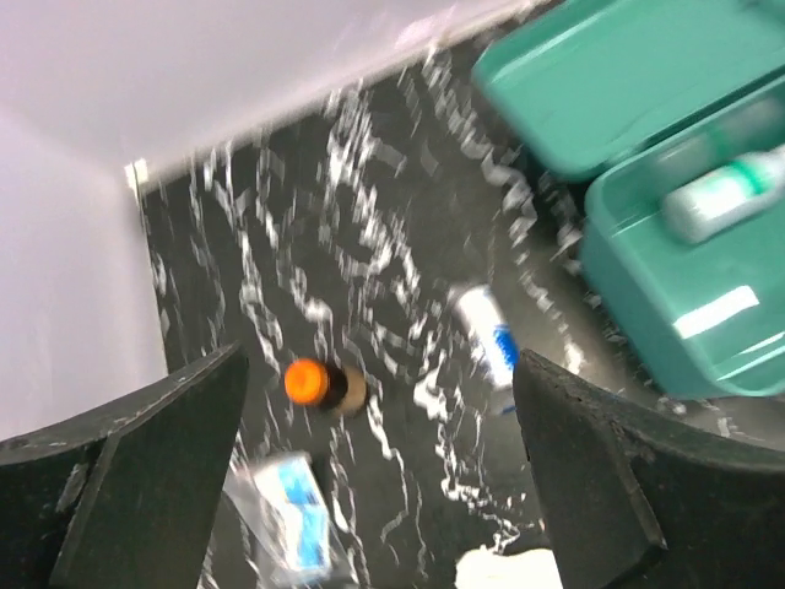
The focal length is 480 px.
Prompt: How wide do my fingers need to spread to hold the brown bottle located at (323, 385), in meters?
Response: 0.03 m

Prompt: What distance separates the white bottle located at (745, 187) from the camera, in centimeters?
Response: 35 cm

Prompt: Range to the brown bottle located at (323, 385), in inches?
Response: 14 in

